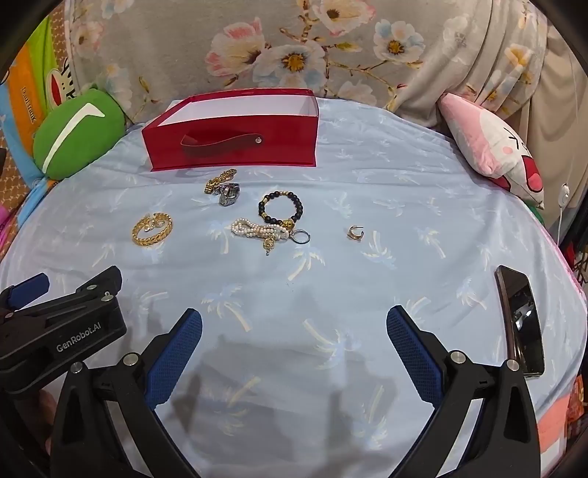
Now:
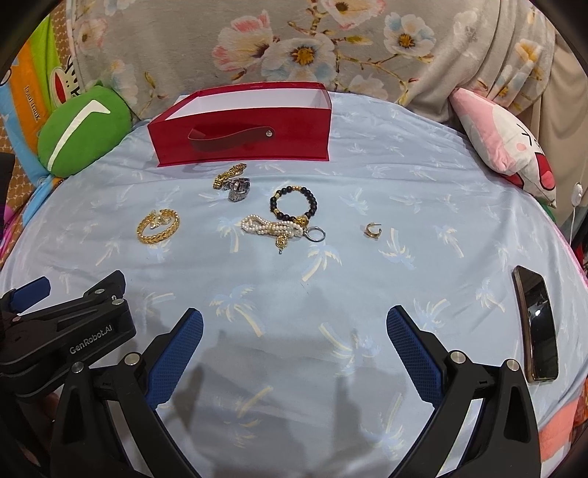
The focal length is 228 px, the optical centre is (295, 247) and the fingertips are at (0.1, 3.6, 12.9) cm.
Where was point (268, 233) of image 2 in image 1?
[256, 235]
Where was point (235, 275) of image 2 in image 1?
[225, 275]
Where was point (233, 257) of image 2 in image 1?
[223, 259]
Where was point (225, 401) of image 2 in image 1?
[216, 392]
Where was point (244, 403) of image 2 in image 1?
[233, 394]
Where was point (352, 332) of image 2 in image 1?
[334, 328]
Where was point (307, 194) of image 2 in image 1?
[294, 199]
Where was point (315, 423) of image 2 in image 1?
[300, 412]
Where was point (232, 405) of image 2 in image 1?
[223, 395]
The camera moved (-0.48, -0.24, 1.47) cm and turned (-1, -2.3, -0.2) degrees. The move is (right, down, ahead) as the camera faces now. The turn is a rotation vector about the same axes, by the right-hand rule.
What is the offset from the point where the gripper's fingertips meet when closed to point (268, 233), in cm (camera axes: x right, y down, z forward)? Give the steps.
Match in image 1: (256, 235)
Lens distortion: small
With the camera's turn undone = (256, 235) rotated by (1, 2.3, 0.2) degrees = (265, 231)
Parallax in x = 265 - 268 = -3 px, too small to triangulate
Estimated depth ~ 24.1 cm
Right of the camera = (x - centre x) * depth / focal length = (268 - 295) * 24.1 / 228 = -2.9 cm
Down from the camera = (y - centre y) * depth / focal length = (233 - 247) * 24.1 / 228 = -1.5 cm
Offset = (right, down, depth) - fingertips = (-2.9, -1.5, 24.1) - (0.1, 3.6, 12.9) = (-3.0, -5.1, 11.2) cm
Between the fingers? no
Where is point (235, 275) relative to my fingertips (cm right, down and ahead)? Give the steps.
Match in image 1: (225, 275)
Lens distortion: small
With the camera's turn undone = (225, 275) rotated by (1, 2.3, 0.2) degrees = (235, 270)
Parallax in y = 270 - 275 = -5 px, too small to triangulate
Estimated depth ~ 20.7 cm
Right of the camera ~ -5.6 cm
Down from the camera ~ 2.6 cm
Offset = (right, down, depth) - fingertips = (-5.6, 2.6, 20.7) - (0.1, 3.6, 12.9) = (-5.7, -1.0, 7.8) cm
Between the fingers? no
